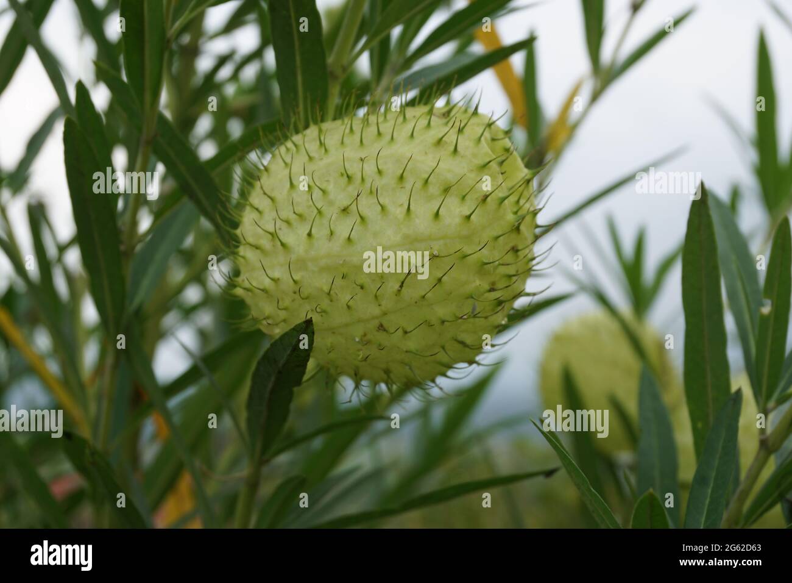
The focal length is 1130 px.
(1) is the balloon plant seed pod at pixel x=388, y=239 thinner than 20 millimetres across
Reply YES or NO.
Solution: NO
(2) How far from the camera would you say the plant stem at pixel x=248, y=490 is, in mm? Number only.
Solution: 257
